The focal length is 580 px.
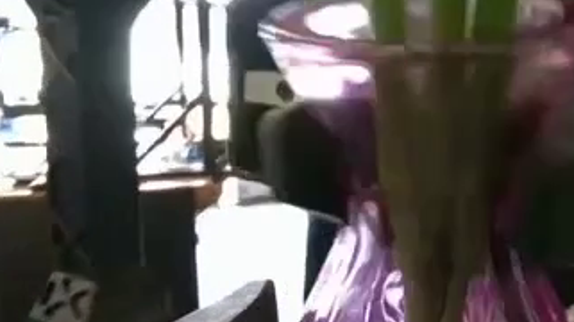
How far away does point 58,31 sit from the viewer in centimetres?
36.1

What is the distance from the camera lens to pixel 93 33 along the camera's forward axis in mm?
360

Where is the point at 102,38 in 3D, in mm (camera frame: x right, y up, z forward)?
(-103, 69, 363)

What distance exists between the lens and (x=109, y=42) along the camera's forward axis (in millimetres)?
365

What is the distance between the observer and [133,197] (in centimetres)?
38.5

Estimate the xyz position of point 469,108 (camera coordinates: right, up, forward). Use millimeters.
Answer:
(27, 8, 83)

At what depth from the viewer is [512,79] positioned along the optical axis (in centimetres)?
8.4

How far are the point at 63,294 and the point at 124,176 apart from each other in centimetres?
8.3

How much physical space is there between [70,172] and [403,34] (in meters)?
0.328

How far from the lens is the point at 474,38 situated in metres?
0.081

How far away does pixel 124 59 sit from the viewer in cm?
37.2

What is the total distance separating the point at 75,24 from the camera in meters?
0.357

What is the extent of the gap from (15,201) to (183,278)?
428mm

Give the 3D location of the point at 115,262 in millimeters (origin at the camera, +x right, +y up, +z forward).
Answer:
(-104, -64, 381)

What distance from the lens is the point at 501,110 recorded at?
85mm

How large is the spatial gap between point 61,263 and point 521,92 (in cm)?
35.9
